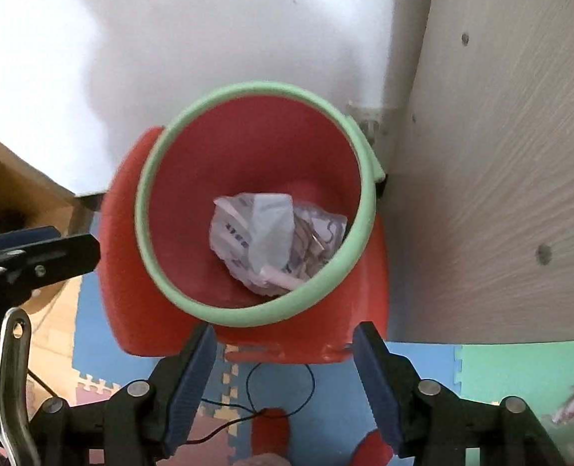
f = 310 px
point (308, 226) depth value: 17.9in
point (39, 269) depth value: 3.4in
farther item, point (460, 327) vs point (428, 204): point (428, 204)
